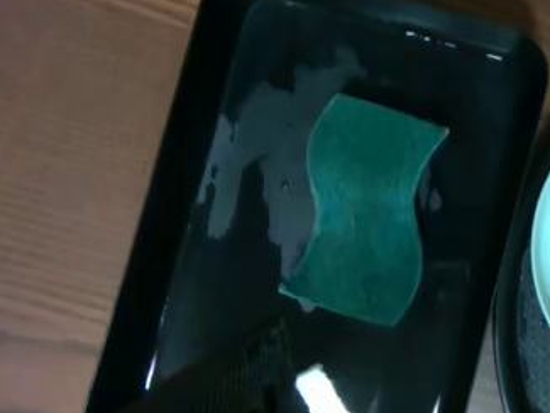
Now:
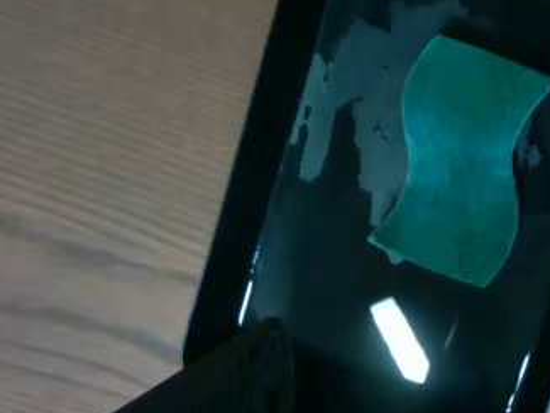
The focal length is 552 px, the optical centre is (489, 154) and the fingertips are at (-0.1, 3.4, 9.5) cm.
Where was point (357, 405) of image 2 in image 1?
out of view
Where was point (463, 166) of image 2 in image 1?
[367, 213]
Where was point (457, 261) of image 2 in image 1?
[367, 304]
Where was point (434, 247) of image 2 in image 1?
[343, 293]
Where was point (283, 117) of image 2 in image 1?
[190, 178]
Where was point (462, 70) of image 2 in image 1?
[362, 124]
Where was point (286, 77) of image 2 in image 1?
[192, 139]
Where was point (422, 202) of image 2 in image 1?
[329, 250]
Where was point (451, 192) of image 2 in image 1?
[356, 238]
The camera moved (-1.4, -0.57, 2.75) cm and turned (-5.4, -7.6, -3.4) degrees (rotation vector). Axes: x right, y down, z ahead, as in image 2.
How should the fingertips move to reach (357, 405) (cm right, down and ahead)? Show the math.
Same point in image 1: out of view, so can't triangulate
Estimated depth ≈ 30.9 cm
Right of the camera = (x - centre x) × depth / focal length = (357 - 489) × 30.9 / 552 = -7.4 cm
Down from the camera = (y - centre y) × depth / focal length = (405 - 154) × 30.9 / 552 = 14.1 cm
From the fingertips = (right, down, depth) - fingertips = (-7.4, 14.1, 30.9) - (-0.1, 3.4, 9.5) = (-7.3, 10.7, 21.4) cm
Between the fingers? no
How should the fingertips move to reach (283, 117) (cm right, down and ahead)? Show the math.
Same point in image 1: (190, 178)
Lens distortion: small
Corrected for the turn = (190, 178) rotated by (5.4, 7.6, 3.4) degrees = (279, 111)
Disparity in y = 111 - 117 = -6 px, too small to triangulate
Estimated depth ≈ 30.4 cm
Right of the camera = (x - centre x) × depth / focal length = (283 - 489) × 30.4 / 552 = -11.3 cm
Down from the camera = (y - centre y) × depth / focal length = (117 - 154) × 30.4 / 552 = -2.0 cm
From the fingertips = (right, down, depth) - fingertips = (-11.3, -2.0, 30.4) - (-0.1, 3.4, 9.5) = (-11.2, -5.4, 20.9) cm
Between the fingers? no
